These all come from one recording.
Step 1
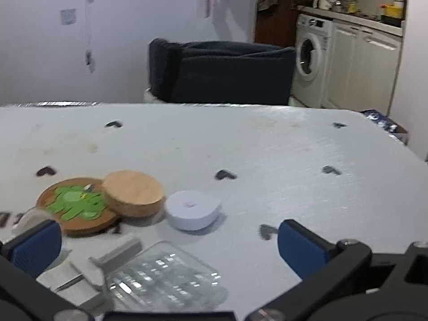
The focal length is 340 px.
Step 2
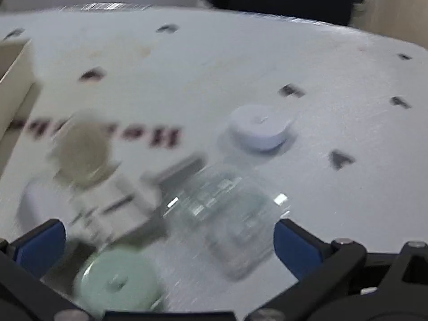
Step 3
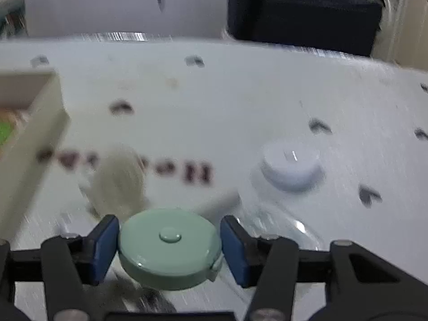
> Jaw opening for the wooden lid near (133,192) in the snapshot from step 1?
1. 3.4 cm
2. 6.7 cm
2
